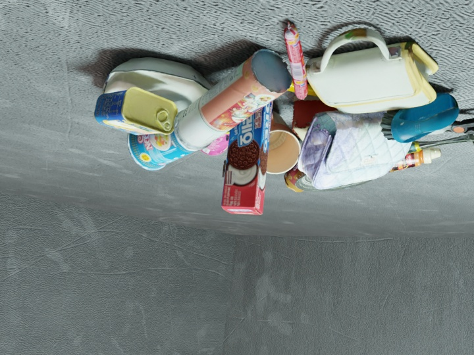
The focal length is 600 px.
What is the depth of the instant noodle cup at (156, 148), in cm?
104.7
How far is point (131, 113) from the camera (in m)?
0.936
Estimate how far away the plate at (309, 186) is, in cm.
120.4
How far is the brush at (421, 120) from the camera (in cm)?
90.0
